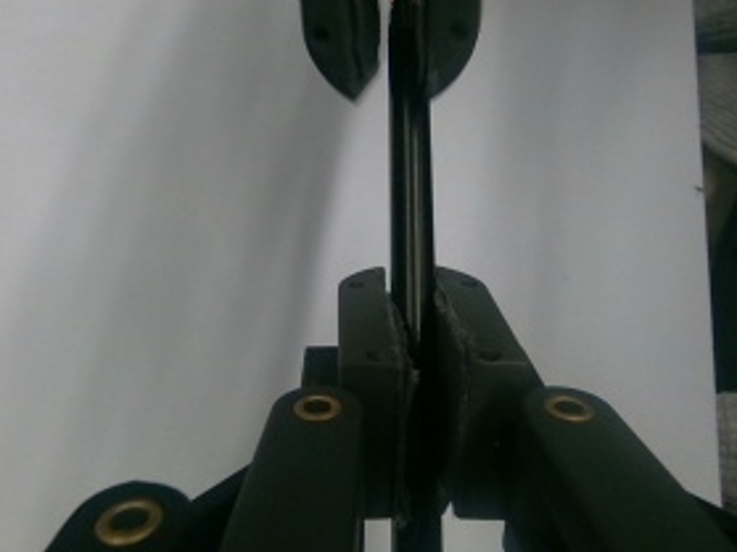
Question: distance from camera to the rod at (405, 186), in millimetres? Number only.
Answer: 92

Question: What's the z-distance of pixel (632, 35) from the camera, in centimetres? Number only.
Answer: 22.5

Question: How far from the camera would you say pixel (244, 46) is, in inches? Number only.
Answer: 9.3

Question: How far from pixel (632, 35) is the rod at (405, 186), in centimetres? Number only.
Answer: 18.3

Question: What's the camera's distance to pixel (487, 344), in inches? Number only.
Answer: 3.2

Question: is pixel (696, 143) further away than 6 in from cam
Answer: yes

